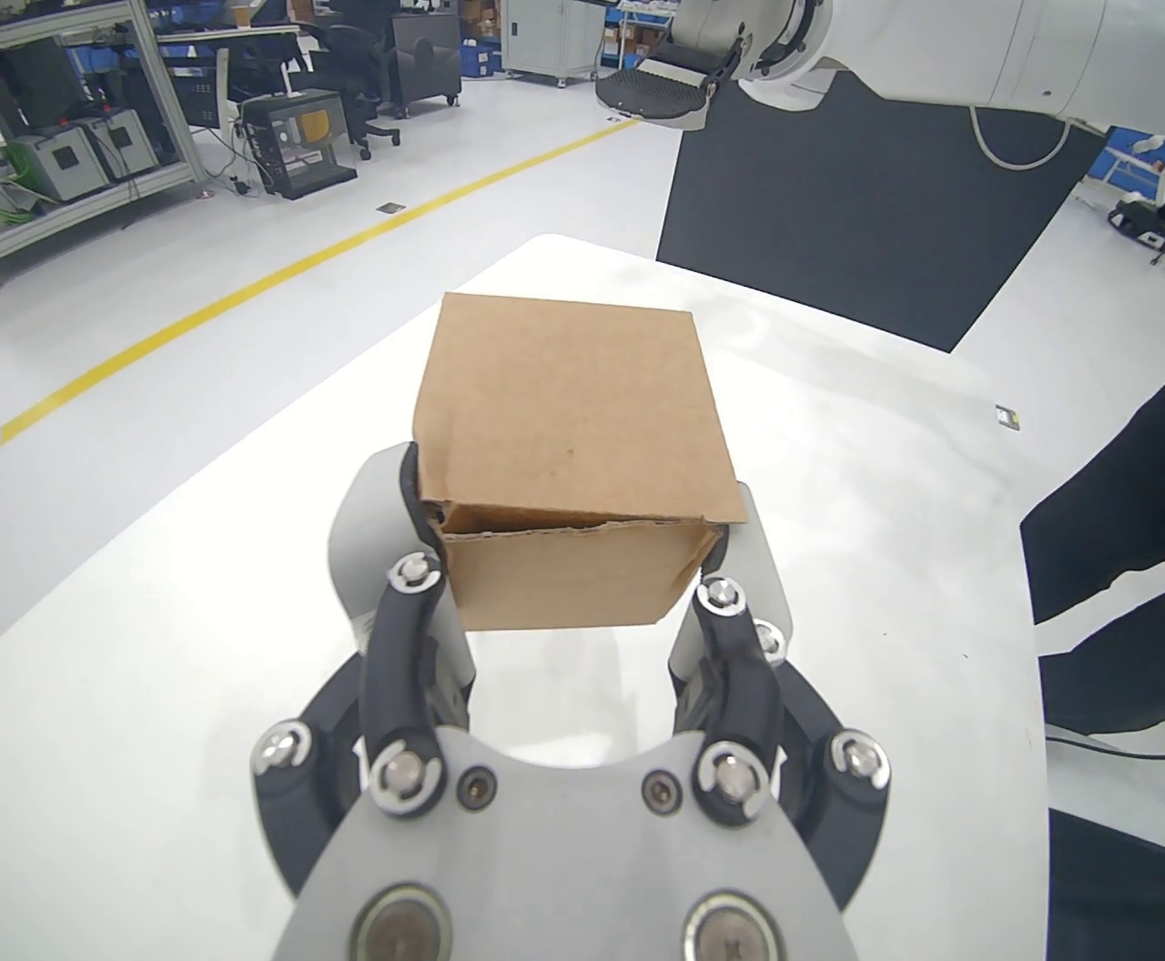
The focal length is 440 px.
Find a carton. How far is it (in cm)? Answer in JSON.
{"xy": [571, 428], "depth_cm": 11.1}
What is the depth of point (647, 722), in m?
0.24
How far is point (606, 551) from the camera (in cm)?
11.2
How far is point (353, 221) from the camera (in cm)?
213.5
